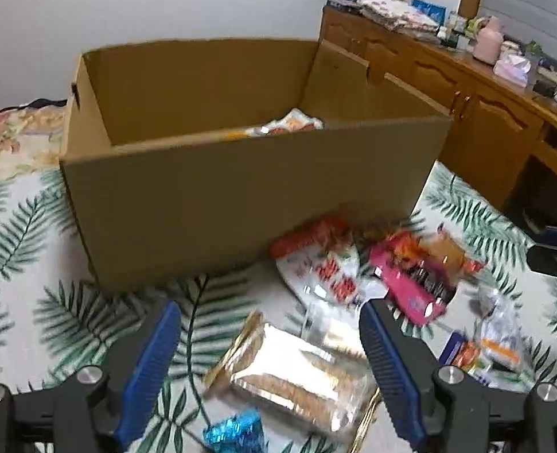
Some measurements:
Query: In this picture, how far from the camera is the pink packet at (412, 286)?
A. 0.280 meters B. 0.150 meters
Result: A
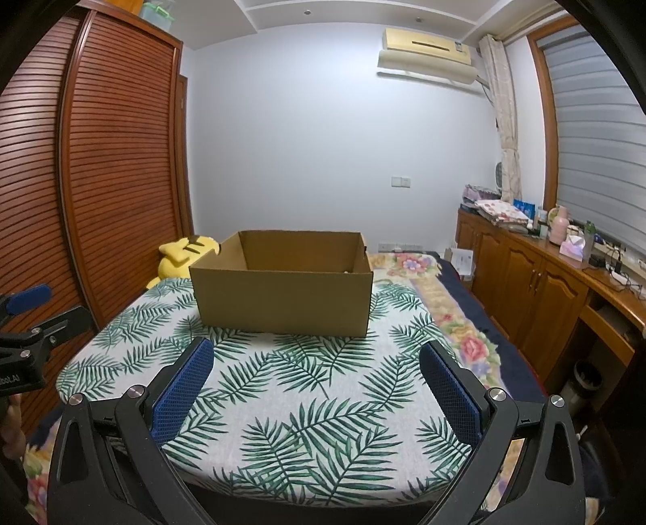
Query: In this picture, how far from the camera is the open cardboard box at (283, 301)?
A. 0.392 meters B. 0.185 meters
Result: A
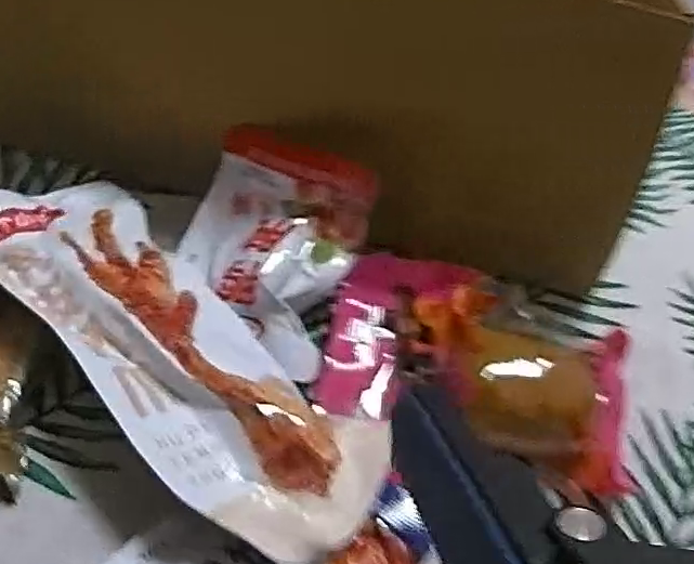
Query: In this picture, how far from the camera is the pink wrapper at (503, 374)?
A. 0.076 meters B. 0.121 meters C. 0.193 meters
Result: C
